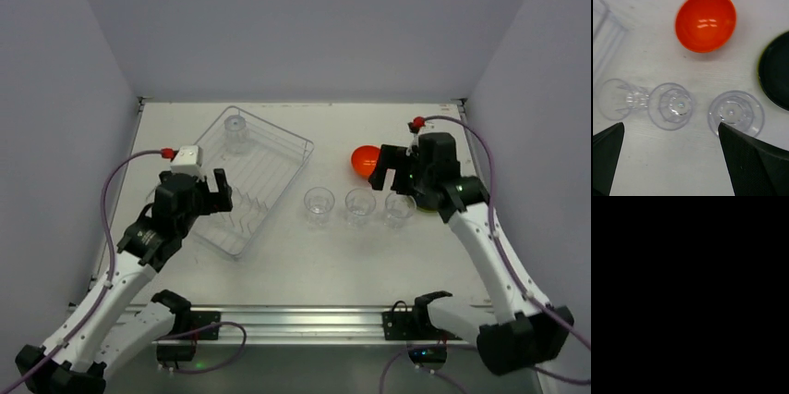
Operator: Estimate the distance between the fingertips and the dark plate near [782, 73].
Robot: 25.2 cm.
